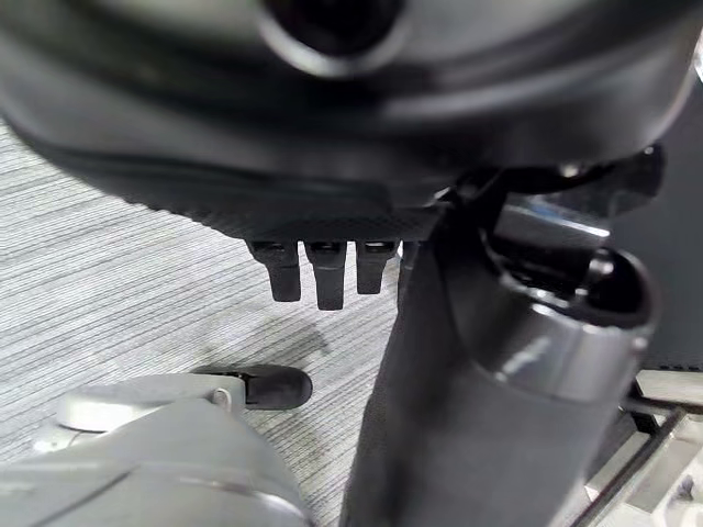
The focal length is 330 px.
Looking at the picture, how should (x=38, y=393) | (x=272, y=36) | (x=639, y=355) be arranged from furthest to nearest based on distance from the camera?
1. (x=38, y=393)
2. (x=639, y=355)
3. (x=272, y=36)

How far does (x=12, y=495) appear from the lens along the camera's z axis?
4.28 inches

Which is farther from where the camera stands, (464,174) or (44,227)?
(44,227)

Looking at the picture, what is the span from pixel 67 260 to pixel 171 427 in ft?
1.60

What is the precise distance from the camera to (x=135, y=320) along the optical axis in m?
0.53

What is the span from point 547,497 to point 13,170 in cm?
74.4

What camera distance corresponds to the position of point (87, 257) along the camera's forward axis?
1.697 ft

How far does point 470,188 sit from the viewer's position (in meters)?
0.07

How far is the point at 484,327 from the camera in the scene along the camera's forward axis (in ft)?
0.21

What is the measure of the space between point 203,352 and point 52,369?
0.20m

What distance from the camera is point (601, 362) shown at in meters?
0.06

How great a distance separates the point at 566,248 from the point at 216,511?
14.8cm

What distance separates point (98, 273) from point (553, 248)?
0.64 metres

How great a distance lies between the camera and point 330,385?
2.026 ft

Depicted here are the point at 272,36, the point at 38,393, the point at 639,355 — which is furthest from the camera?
the point at 38,393

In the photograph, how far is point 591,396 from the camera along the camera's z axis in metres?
0.06

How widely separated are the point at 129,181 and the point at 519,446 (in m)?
0.09

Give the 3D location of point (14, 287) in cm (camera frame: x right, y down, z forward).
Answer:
(-51.8, 1.4, 48.3)

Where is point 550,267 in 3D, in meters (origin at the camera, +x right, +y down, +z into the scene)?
(0.037, -0.002, 0.068)

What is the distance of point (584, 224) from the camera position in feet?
0.20

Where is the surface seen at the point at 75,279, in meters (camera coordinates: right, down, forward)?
(-0.447, 0.003, 0.509)

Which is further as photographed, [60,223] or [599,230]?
[60,223]
